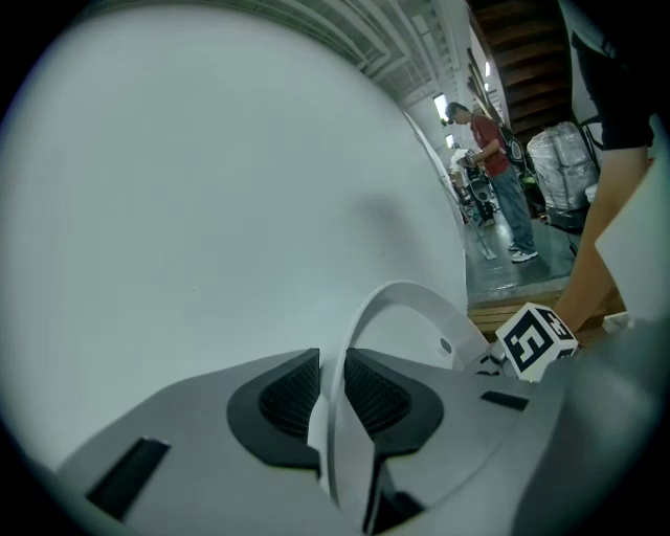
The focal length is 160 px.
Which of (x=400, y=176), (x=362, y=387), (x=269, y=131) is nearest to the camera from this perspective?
(x=362, y=387)

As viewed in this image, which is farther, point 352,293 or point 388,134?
point 388,134

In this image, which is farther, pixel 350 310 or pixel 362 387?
pixel 350 310

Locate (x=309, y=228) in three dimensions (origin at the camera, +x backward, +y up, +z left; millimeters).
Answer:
(-194, 52, 31)

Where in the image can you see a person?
(493, 157)

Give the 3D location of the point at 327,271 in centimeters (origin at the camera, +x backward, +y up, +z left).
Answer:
(-19.8, -0.3, 0.9)

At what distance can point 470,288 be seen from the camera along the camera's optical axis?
1116 mm

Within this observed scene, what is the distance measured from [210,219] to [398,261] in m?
0.329

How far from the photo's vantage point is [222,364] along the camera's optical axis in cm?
10.5

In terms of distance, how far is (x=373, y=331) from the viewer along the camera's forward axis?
0.593 ft

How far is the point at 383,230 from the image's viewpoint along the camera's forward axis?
313mm

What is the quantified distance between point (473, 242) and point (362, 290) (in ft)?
8.728

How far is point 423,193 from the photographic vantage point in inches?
26.56

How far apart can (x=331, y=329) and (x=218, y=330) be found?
120 millimetres

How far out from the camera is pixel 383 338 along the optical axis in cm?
18.6

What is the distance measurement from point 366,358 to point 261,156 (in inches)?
9.55

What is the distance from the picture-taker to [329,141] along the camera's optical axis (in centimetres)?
26.5

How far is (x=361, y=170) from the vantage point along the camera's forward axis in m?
0.316
